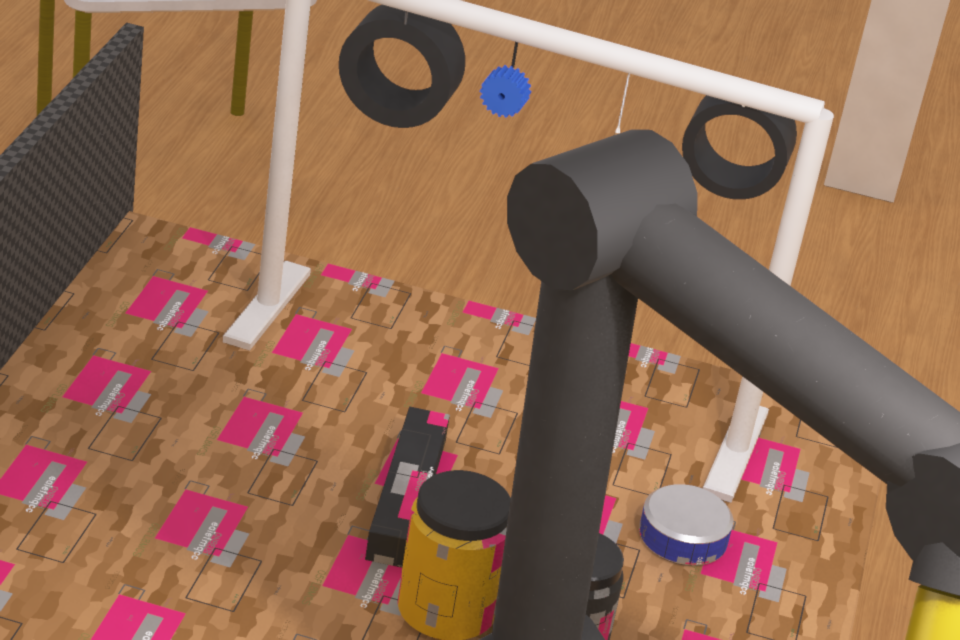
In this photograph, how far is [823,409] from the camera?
152.0 centimetres

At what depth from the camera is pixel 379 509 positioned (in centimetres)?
204.8

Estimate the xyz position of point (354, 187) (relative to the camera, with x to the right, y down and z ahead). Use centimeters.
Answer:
(-23.8, -25.2, 427.6)

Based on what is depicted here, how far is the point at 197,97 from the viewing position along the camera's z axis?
176.33 inches

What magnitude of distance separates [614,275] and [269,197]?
0.782 metres

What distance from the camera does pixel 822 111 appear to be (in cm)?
203.7

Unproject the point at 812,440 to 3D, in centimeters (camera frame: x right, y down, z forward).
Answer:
(33.8, 12.3, 228.9)

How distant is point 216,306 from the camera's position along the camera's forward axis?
234.1 cm

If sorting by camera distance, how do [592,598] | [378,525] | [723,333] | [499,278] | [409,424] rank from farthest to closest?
1. [499,278]
2. [409,424]
3. [378,525]
4. [592,598]
5. [723,333]

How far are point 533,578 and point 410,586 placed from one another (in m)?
0.275

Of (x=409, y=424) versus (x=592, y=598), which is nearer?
(x=592, y=598)

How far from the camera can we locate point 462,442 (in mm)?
2206

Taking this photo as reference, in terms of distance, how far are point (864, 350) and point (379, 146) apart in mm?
2947

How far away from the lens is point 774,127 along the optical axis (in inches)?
80.94

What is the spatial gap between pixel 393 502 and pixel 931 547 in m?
0.662

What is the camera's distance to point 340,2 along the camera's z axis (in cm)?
491.1

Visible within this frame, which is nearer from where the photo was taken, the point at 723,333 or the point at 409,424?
the point at 723,333

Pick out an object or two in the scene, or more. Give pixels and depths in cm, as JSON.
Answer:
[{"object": "gear", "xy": [505, 91], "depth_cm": 210.1}]
